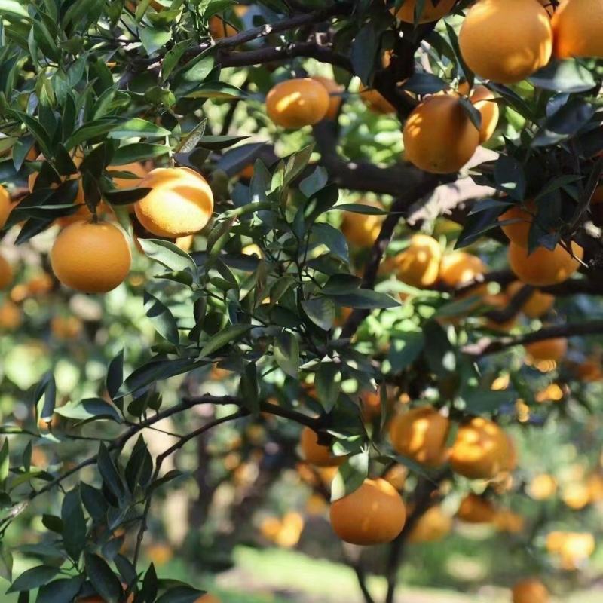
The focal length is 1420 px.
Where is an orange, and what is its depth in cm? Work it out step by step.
Pixel: (369, 514)
Opposite edges: (332, 526), (403, 502)
Span in pixels = sqrt((403 - 332)^2 + (526 - 502)^2) = 75 px
True span: about 7.3 cm
Depth = focal length * true span / span in pixels = 1420 * 7.3 / 75 = 138.2 cm
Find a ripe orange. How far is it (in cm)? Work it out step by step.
Pixel: (91, 257)
Opposite edges: (50, 255), (131, 258)
Span in pixels = sqrt((131 - 50)^2 + (258 - 255)^2) = 81 px
True span: about 6.7 cm
Depth = focal length * true span / span in pixels = 1420 * 6.7 / 81 = 117.5 cm
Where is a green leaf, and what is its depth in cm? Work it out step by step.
Pixel: (157, 373)
Opposite edges: (117, 392), (204, 361)
Span in pixels = sqrt((204 - 117)^2 + (392 - 361)^2) = 92 px
True span: about 8.4 cm
Depth = focal length * true span / span in pixels = 1420 * 8.4 / 92 = 129.7 cm
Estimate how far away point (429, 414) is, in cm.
165.8
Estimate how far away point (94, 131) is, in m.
1.131
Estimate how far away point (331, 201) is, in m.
1.243
